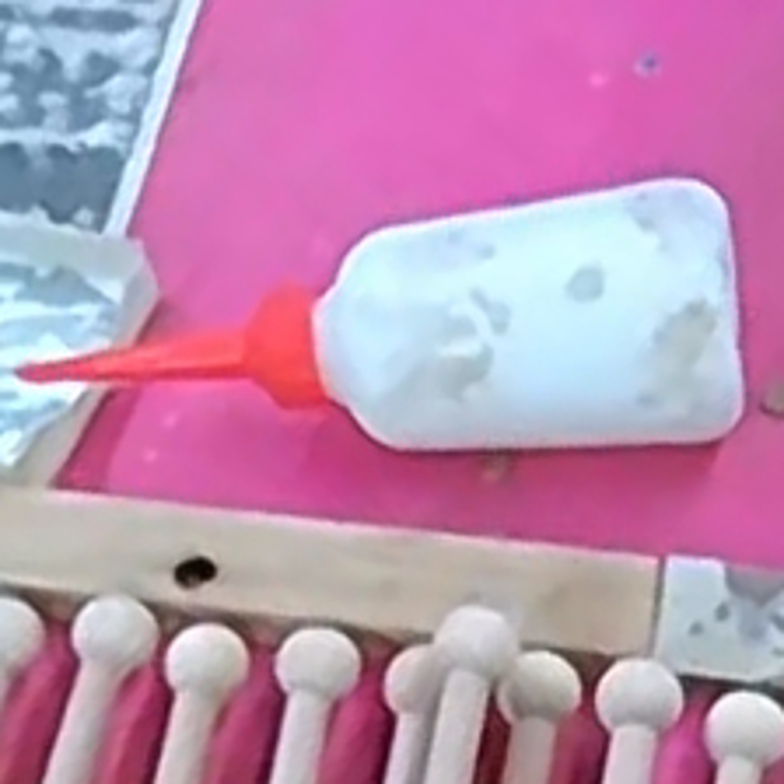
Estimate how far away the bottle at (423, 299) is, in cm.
51.3
